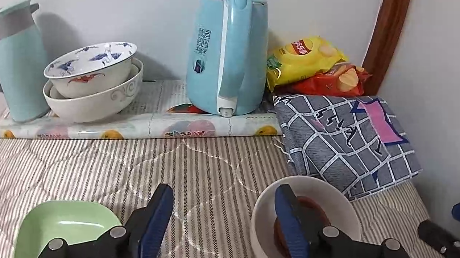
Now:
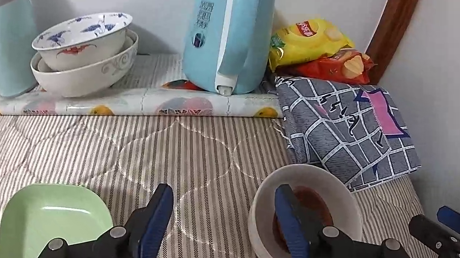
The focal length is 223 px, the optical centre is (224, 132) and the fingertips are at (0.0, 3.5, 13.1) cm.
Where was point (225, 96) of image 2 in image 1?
[226, 117]
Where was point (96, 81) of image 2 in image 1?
[105, 107]
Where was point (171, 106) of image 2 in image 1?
[176, 129]
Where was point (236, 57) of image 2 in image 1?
[234, 80]
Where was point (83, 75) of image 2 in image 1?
[93, 102]
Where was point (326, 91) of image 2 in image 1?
[322, 105]
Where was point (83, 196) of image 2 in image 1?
[97, 211]
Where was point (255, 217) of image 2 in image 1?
[255, 227]
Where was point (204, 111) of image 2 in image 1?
[208, 133]
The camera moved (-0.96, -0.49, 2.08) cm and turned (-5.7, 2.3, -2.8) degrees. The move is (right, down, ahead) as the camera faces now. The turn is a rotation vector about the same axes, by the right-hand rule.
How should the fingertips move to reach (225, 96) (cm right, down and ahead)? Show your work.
Match in image 1: (226, 117)
Lens distortion: small
Corrected for the turn = (226, 117) rotated by (5.7, -2.3, 2.8) degrees = (218, 94)
Disparity in x = 218 − 225 = -7 px, too small to triangulate
Depth by eye ≈ 32.2 cm
Right of the camera = (x − centre x) × depth / focal length = (225 − 224) × 32.2 / 223 = 0.1 cm
Down from the camera = (y − centre y) × depth / focal length = (96 − 132) × 32.2 / 223 = -5.2 cm
From the fingertips = (right, down, depth) − fingertips = (0.1, -5.2, 32.2) − (0.0, 3.5, 13.1) = (0.1, -8.7, 19.1) cm
Would the fingertips close on that exact spot? no
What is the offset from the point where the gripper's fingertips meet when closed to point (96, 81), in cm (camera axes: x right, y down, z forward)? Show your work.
Match in image 1: (105, 107)
Lens distortion: too large to triangulate
Depth by eye ≈ 26.8 cm
Right of the camera ≈ -17.8 cm
Down from the camera ≈ -7.1 cm
From the fingertips = (right, down, depth) − fingertips = (-17.8, -7.1, 26.8) − (0.0, 3.5, 13.1) = (-17.8, -10.6, 13.7) cm
Would the fingertips close on that exact spot? no
